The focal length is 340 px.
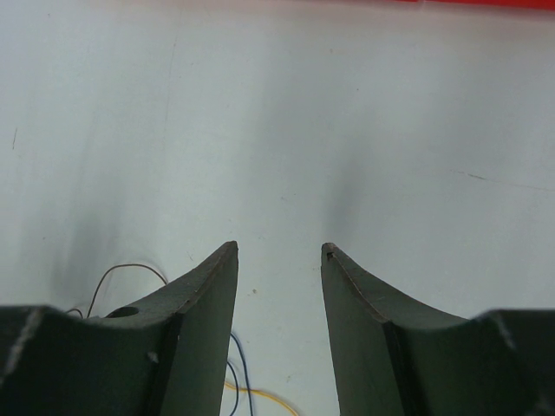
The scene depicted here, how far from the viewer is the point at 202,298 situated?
8.6 cm

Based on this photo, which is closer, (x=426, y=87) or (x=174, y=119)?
(x=426, y=87)

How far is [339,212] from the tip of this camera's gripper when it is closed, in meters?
0.144

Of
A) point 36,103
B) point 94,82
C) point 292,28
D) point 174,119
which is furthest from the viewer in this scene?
point 36,103

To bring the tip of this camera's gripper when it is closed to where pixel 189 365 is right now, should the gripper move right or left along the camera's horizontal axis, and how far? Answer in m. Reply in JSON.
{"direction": "left", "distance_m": 0.018}

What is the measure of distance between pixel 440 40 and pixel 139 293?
13.95 inches

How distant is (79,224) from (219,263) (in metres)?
0.321

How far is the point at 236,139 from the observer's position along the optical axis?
0.311m

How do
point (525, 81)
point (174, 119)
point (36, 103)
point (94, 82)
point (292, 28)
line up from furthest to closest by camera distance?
point (36, 103)
point (94, 82)
point (174, 119)
point (292, 28)
point (525, 81)

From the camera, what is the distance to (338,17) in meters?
0.284

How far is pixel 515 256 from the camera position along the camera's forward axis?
245mm

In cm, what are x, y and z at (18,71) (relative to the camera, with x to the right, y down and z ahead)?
(-30.7, -16.2, 39.2)

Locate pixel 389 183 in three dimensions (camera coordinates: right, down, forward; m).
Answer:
(0.087, -0.022, 0.272)

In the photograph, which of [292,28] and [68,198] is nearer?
[292,28]

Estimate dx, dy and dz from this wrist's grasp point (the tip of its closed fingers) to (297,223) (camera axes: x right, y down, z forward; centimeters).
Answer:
(1.5, -0.6, 14.5)

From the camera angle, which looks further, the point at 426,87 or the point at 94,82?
the point at 94,82

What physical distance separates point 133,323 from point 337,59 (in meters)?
0.277

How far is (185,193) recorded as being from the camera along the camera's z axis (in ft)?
1.073

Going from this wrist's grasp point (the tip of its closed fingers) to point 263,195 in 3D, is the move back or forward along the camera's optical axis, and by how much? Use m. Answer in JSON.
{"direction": "forward", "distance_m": 0.154}

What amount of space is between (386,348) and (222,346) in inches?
2.65

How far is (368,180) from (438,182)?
0.174 ft

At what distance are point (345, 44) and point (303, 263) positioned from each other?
0.188m

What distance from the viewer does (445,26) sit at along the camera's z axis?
0.259 m

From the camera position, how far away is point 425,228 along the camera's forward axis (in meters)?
0.264

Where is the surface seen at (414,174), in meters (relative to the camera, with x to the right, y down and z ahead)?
(0.104, -0.028, 0.266)

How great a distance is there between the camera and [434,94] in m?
0.262

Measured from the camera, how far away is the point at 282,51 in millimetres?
298
